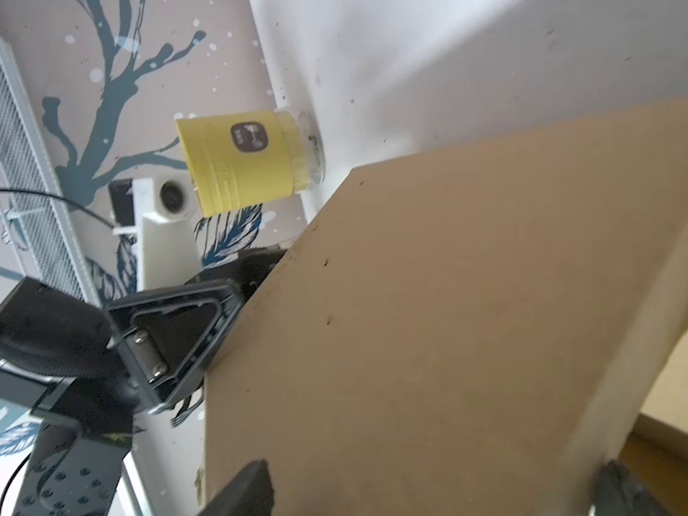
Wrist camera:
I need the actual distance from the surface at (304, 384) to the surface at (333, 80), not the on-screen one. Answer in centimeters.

About 38.2 cm

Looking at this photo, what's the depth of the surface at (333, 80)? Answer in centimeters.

About 46.2 cm

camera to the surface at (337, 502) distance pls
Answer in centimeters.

About 10.3 cm

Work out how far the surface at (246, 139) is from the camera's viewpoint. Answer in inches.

About 20.9 in

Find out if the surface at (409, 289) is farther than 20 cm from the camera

No

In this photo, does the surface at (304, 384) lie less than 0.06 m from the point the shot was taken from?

No

